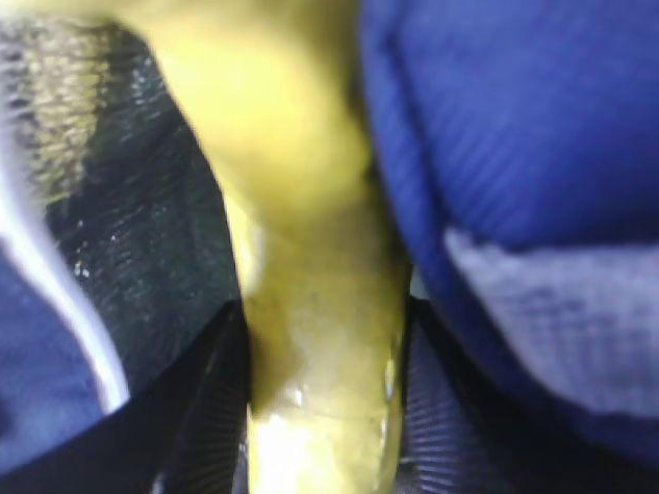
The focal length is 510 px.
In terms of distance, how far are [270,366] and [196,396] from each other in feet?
0.088

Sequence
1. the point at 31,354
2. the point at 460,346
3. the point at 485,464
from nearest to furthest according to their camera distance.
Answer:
the point at 485,464 < the point at 460,346 < the point at 31,354

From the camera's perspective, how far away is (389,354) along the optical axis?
0.341 feet

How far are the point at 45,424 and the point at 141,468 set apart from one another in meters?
0.095

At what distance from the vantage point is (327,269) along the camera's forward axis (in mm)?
93

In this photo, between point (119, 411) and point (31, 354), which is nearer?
point (119, 411)

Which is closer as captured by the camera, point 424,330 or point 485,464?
point 485,464

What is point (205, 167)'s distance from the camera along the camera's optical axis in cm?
12.4

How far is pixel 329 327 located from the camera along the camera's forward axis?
10.0 centimetres

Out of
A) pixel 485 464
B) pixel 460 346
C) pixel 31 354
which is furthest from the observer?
pixel 31 354

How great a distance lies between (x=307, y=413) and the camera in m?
0.109

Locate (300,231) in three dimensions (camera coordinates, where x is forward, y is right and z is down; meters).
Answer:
(0.087, -0.005, -0.003)

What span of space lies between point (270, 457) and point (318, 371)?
2.4 centimetres

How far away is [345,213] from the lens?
8.3 cm

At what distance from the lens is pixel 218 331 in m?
0.100

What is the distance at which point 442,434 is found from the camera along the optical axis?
0.087 meters

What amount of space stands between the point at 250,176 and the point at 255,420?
0.193 ft

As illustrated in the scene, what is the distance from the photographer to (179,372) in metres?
0.087

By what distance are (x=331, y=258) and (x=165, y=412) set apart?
0.036 meters

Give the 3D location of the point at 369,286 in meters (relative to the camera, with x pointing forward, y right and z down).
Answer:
(0.095, 0.007, 0.007)

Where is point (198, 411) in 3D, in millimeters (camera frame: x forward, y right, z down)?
(77, -19, 24)

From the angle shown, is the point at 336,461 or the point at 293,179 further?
the point at 336,461

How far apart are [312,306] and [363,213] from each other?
0.023 meters
